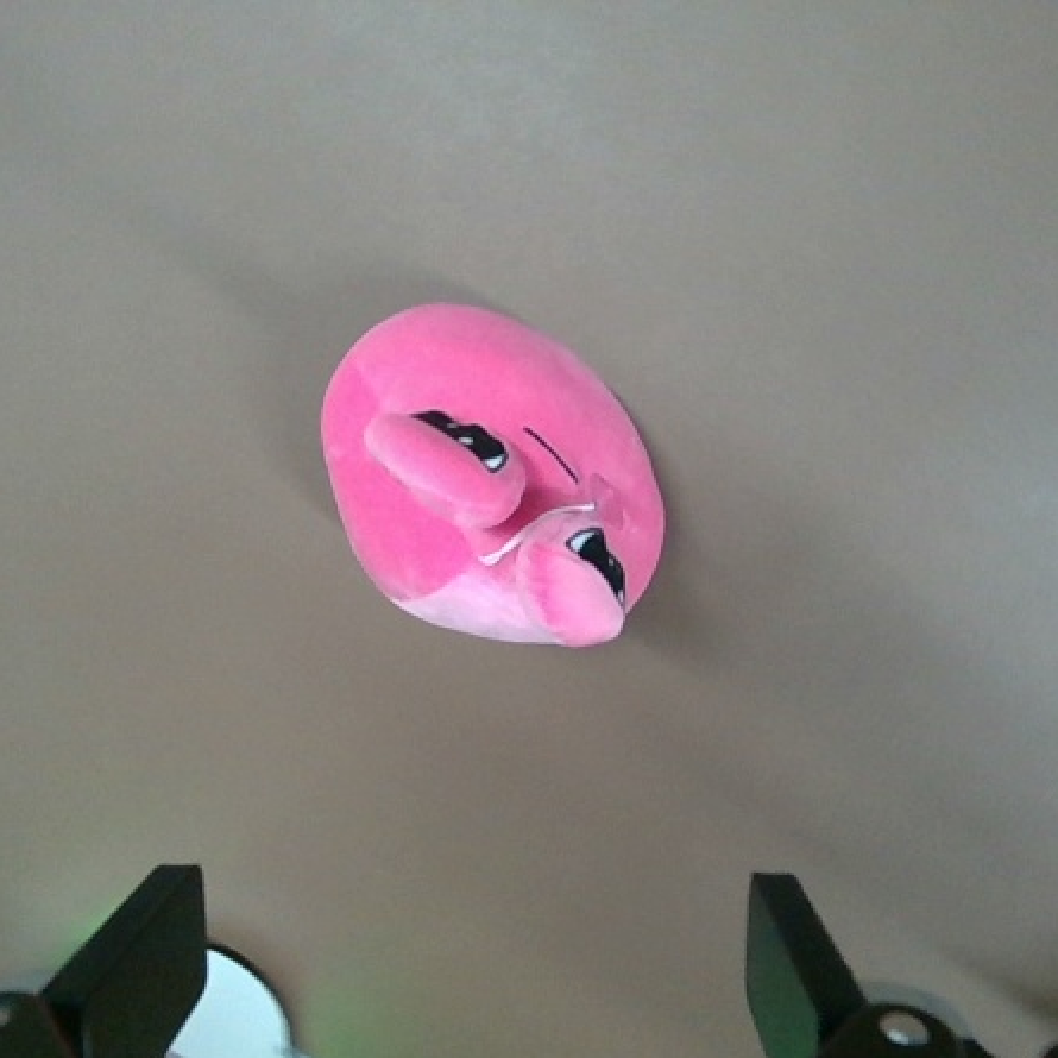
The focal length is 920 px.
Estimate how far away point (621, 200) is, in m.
0.467
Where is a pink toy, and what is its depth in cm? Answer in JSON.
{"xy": [488, 464], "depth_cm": 33.8}
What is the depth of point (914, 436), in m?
0.485
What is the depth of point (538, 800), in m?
0.576
